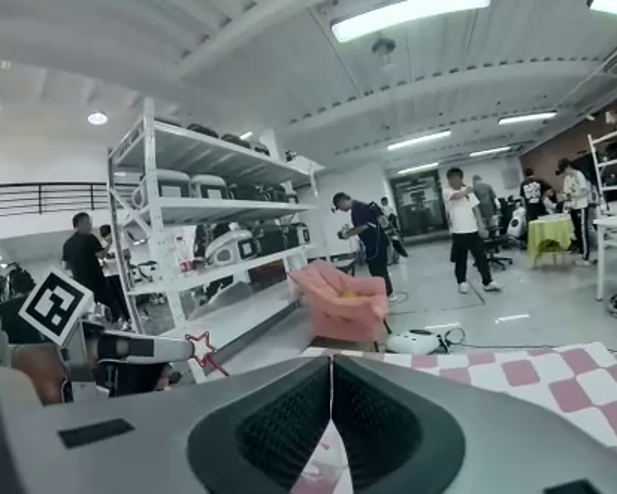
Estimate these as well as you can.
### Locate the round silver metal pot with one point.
I don't see any round silver metal pot in this image.

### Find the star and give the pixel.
column 208, row 352

